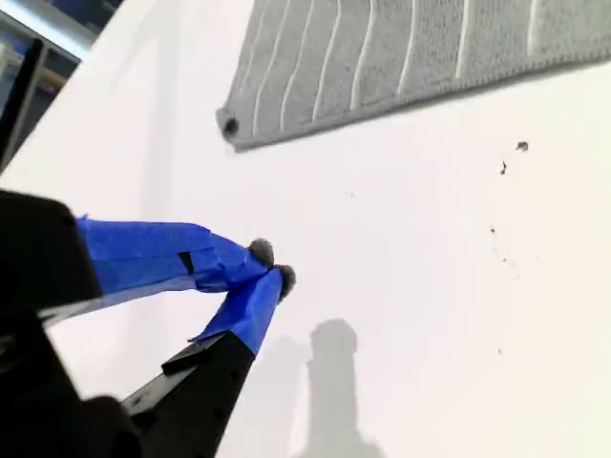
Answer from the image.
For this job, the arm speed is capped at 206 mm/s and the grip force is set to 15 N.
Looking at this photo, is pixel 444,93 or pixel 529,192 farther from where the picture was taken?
pixel 444,93
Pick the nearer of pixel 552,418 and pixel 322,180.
pixel 552,418
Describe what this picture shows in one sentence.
A black gripper with blue-taped fingers hovers over a white surface, near a grey cloth with white stripes.
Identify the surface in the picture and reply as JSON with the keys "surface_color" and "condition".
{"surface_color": "white", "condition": "a few small dark marks"}
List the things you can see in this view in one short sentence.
A grey cloth with white stripes, a black gripper with blue tape on its fingers, and a white surface with dark specks are in view.
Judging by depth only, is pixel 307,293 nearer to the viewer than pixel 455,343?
no
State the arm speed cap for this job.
206 mm/s
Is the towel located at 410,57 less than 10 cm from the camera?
no
